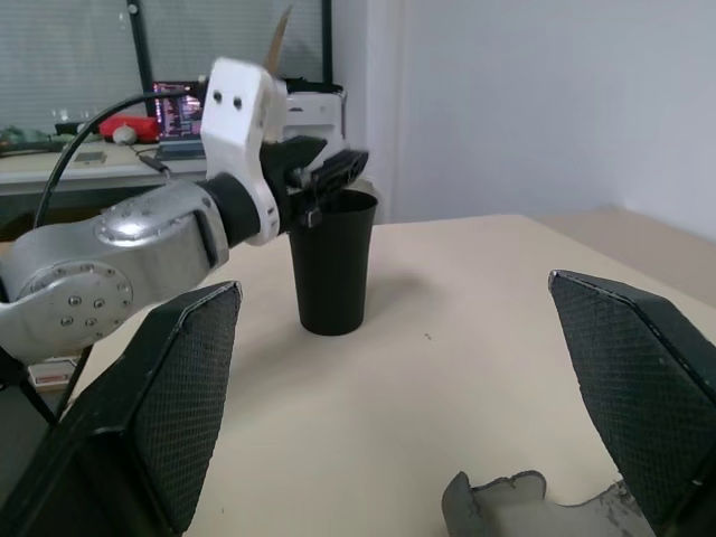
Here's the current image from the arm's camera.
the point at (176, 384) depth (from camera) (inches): 2.6
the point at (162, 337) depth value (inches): 2.7
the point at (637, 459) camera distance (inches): 2.8
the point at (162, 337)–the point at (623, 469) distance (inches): 3.1
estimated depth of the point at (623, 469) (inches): 2.9
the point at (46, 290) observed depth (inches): 8.1
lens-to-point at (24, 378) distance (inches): 9.0
